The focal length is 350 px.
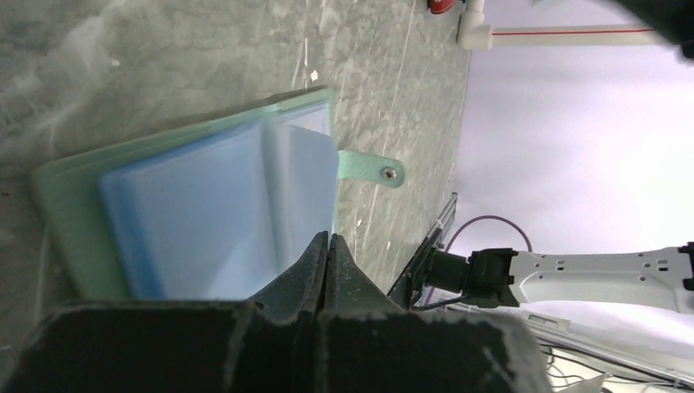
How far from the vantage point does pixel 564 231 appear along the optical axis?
0.75 metres

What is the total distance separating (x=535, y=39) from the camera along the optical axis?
0.48 m

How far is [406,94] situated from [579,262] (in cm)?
33.2

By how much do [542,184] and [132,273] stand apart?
2.602 ft

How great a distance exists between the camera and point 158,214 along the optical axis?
0.12m

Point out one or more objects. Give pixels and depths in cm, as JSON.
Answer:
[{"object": "open card holder", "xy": [205, 196], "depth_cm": 14.3}]

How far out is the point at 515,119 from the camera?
729 millimetres

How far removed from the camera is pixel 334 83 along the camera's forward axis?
8.80 inches

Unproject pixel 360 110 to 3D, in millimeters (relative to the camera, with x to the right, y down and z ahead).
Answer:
(11, -66, 267)

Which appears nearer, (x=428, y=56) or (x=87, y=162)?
(x=87, y=162)

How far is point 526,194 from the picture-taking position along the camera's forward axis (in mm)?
764

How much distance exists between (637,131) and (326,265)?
0.78m

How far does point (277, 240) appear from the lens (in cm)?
19.4

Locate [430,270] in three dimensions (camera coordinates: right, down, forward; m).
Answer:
(0.138, 0.118, 0.582)

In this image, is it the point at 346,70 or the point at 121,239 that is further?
the point at 346,70

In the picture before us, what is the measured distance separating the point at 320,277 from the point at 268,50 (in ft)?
0.38

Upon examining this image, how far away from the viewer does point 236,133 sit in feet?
0.50

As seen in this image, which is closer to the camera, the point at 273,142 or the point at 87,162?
the point at 87,162
